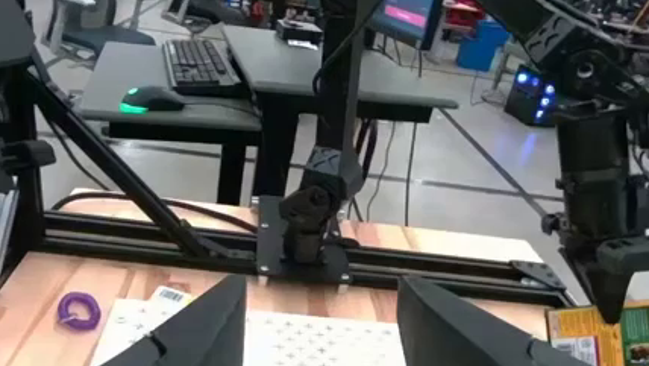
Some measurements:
The printed box at <623, 337> and the spot at <349, 3>: distance (cm)?
Straight line: 44.8 centimeters.
Could you tell me how far apart the spot at <269, 132> and the spot at <475, 283> really are (cm)?
Close to 52.5 centimeters.
If you measured straight from the spot at <455, 316> to the spot at <18, 96> with a ruler, what would you get (cm)?
It's about 57.6 centimeters.
